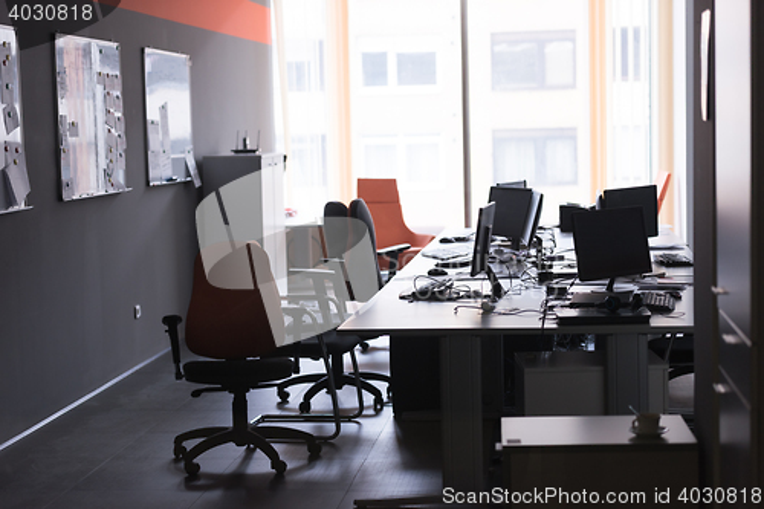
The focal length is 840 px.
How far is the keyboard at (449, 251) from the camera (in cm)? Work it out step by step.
Edges: (419, 253), (473, 248)
Physical span ~ 36.2 cm
Span in the image = sqrt((473 - 419)**2 + (253 - 248)**2) = 54 px
Distance = focal length * physical span / span in the image = 840 * 36.2 / 54 = 563.1 cm
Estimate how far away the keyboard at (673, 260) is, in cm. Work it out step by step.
Edges: (654, 259), (692, 261)
Physical span ~ 21.9 cm
Span in the image = sqrt((692 - 654)**2 + (261 - 259)**2) = 38 px
Distance = focal length * physical span / span in the image = 840 * 21.9 / 38 = 484.1 cm
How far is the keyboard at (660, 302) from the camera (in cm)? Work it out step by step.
Edges: (641, 298), (676, 301)
Physical span ~ 14.8 cm
Span in the image = sqrt((676 - 641)**2 + (301 - 298)**2) = 35 px
Distance = focal length * physical span / span in the image = 840 * 14.8 / 35 = 355.2 cm
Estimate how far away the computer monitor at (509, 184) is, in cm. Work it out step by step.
Edges: (496, 185), (526, 181)
Physical span ~ 23.2 cm
Span in the image = sqrt((526 - 496)**2 + (185 - 181)**2) = 30 px
Distance = focal length * physical span / span in the image = 840 * 23.2 / 30 = 649.6 cm
